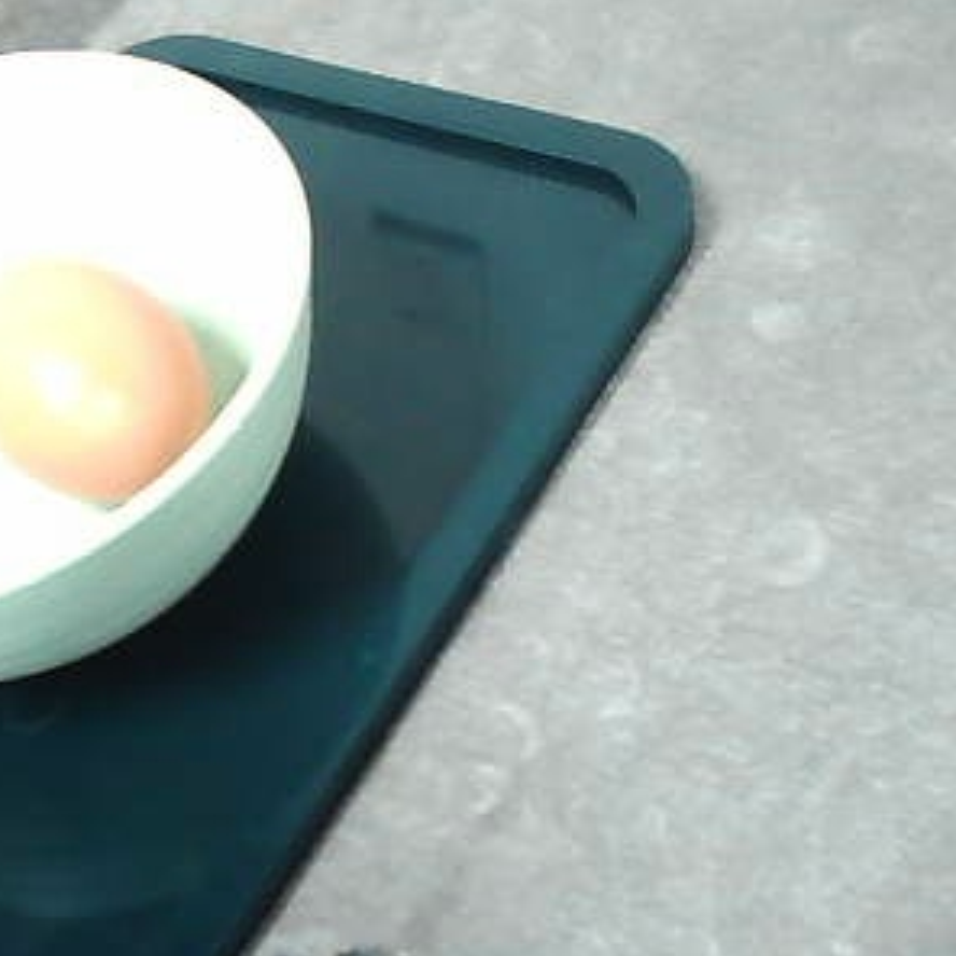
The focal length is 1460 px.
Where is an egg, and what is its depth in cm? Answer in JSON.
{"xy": [82, 376], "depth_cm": 25.6}
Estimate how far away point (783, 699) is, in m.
0.250
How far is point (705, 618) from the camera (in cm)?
26.1
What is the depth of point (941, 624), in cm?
25.1
